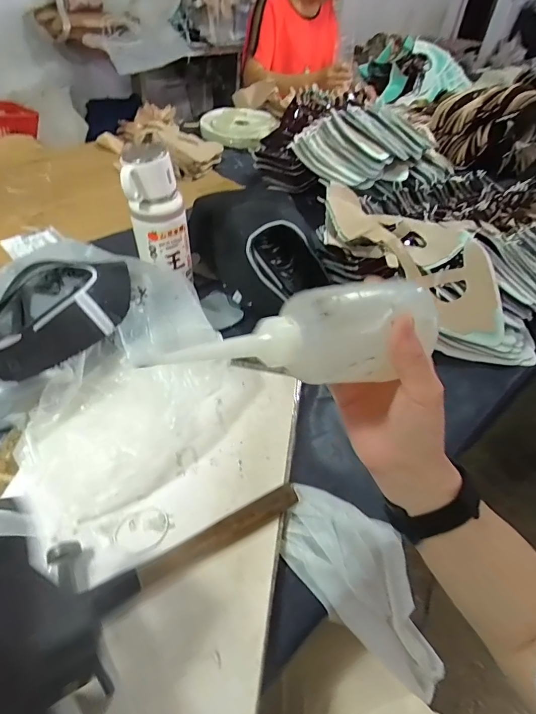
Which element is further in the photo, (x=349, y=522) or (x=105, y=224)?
(x=105, y=224)

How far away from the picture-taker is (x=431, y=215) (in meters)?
0.717

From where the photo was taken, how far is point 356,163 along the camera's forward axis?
0.819m

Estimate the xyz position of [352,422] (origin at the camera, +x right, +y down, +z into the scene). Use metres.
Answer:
(0.063, 0.048, 0.299)

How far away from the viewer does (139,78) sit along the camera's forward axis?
2.093 m

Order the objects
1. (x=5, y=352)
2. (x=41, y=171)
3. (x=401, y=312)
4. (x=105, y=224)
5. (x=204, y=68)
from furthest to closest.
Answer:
(x=204, y=68) > (x=41, y=171) > (x=105, y=224) > (x=5, y=352) > (x=401, y=312)

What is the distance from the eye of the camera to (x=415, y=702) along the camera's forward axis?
1.465 feet

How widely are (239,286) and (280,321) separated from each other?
0.449 m

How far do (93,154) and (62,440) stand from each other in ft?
2.845

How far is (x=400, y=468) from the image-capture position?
283 mm

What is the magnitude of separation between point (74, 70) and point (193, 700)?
242.8 cm

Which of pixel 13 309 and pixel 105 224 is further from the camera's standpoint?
pixel 105 224

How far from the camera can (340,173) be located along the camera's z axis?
818mm

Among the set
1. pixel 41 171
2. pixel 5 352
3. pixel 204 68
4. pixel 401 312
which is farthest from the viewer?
pixel 204 68

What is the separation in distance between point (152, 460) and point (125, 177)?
0.363 metres

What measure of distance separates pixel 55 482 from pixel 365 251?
1.778 ft

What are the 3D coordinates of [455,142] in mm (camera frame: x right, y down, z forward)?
(513, -586, 1104)

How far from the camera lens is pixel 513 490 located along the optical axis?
1.441m

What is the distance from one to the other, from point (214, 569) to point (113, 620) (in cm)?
9.3

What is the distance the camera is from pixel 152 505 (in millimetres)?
427

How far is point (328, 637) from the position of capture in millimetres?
458

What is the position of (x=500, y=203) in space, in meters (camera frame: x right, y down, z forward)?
(0.454, -0.300, 0.787)

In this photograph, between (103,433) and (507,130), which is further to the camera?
(507,130)
